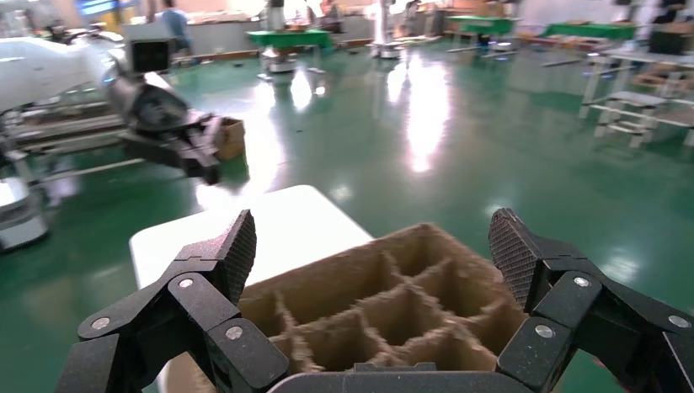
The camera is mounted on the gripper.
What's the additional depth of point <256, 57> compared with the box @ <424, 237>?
6.80 m
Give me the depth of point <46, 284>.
1.99 m
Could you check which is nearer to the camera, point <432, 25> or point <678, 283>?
Point <678, 283>
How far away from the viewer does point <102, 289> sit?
1.96 m
